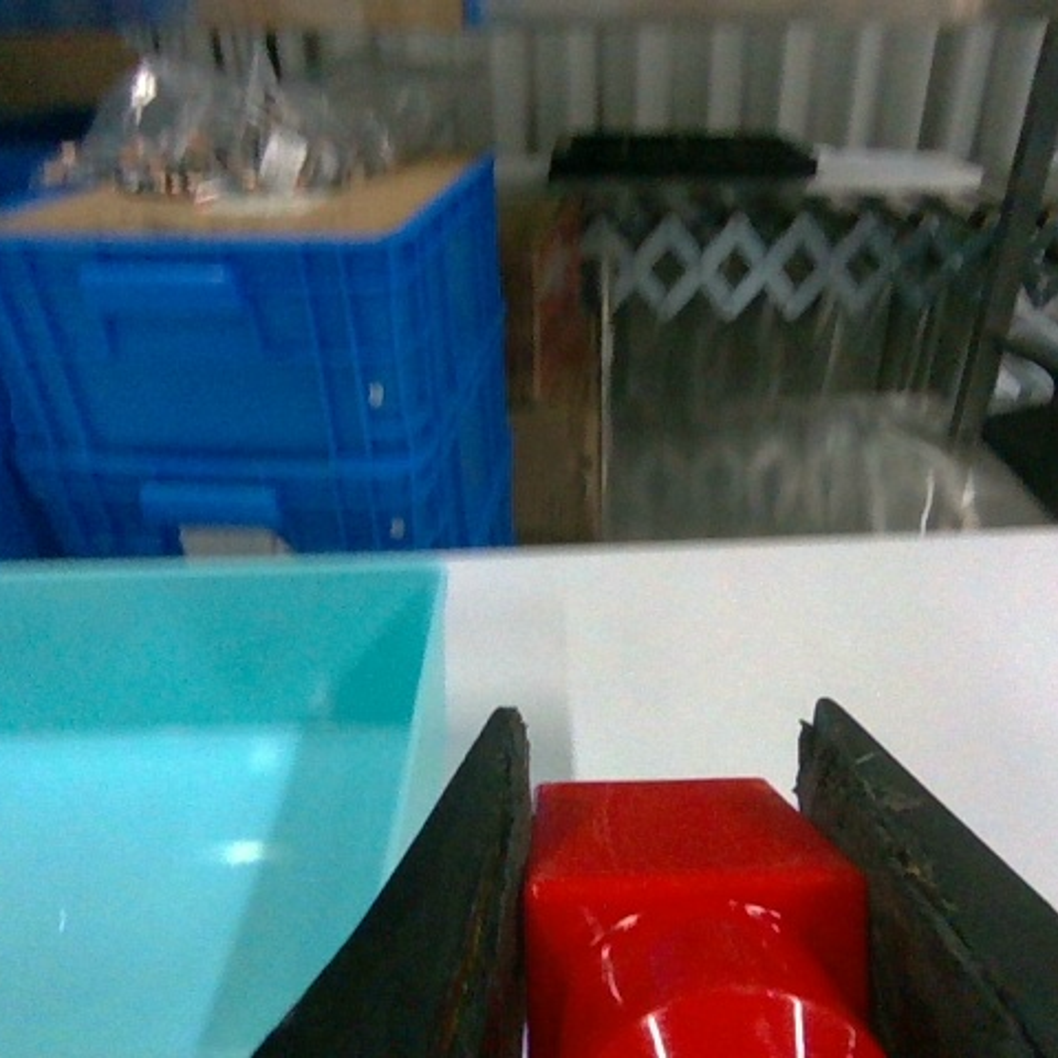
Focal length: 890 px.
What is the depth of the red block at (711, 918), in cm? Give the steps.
Real size ≈ 3.0 cm
Edges: (525, 918), (867, 918)
Apparent size = 867 − 525 = 342 px
Depth = focal length × real size / apparent size = 890 × 3.0 / 342 = 7.8 cm
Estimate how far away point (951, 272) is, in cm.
149.5
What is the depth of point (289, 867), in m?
0.394
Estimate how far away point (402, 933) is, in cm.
6.7
